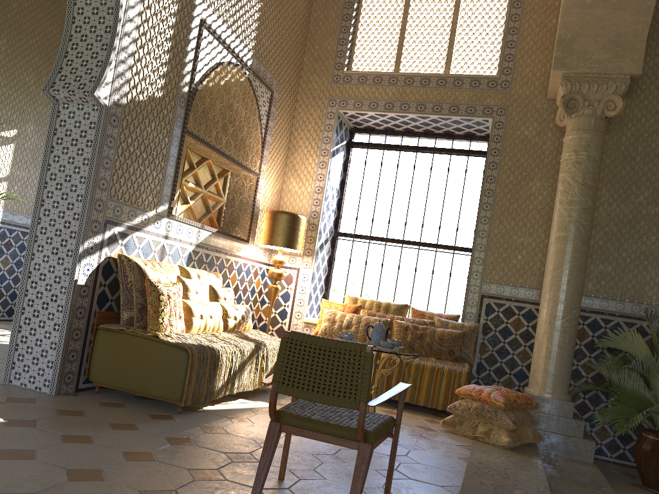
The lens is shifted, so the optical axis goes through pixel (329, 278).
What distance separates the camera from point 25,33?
10.9 m

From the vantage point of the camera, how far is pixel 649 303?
29.1ft

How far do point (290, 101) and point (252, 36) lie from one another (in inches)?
73.2

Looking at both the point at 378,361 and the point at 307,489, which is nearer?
the point at 307,489

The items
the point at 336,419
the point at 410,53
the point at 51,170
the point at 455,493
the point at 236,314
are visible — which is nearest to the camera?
the point at 336,419

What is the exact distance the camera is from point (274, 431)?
152 inches

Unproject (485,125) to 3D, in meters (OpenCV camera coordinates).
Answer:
(2.79, -2.75, 10.18)

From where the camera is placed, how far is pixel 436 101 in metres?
10.1

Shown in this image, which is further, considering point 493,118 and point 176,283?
point 493,118

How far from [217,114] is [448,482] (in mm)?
5895

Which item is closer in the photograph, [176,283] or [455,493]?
[455,493]

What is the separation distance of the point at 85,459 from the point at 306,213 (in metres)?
7.08

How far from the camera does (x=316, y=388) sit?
3.63 meters

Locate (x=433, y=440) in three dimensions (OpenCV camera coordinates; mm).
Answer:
(1220, 1904, 6690)

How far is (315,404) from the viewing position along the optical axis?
424cm

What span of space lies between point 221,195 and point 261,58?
2337 millimetres

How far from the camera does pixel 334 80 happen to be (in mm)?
10706

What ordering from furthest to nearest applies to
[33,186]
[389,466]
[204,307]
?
[33,186]
[204,307]
[389,466]

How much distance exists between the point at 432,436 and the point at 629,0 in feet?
21.6

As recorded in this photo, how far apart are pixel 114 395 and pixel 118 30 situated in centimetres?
398

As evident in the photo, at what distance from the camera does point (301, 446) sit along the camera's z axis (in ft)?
18.1

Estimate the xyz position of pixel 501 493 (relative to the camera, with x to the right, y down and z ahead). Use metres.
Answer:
(1.52, 1.90, 5.03)

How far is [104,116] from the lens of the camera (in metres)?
6.05
